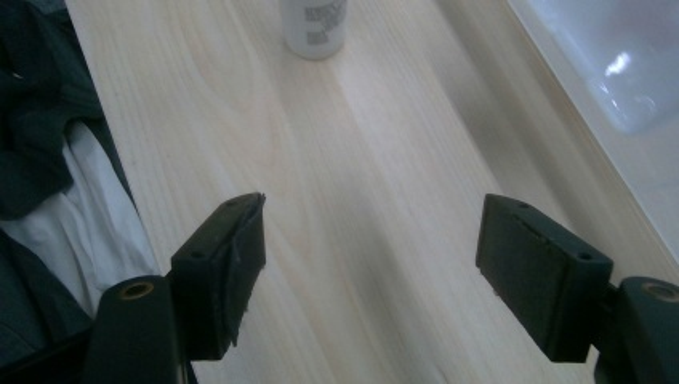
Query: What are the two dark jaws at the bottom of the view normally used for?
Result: Gripping and picking up objects
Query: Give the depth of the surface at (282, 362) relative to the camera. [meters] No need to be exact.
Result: Depth: 0.15 m.
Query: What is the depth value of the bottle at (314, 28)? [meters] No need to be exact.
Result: 0.16 m or so.
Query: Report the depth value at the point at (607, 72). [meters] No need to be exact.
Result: Depth: 0.12 m.
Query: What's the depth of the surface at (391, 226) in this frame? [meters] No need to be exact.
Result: It's about 0.16 m away.
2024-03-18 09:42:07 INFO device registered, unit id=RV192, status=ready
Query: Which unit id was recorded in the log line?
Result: RV192
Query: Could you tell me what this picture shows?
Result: A black two-jawed gripper is held open over a light wood-grain surface, with a white cylindrical container at the top, dark and white fabric on the left and a translucent plastic item at the upper right.
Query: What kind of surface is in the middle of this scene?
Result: It is a pale surface with a wood-grain look.
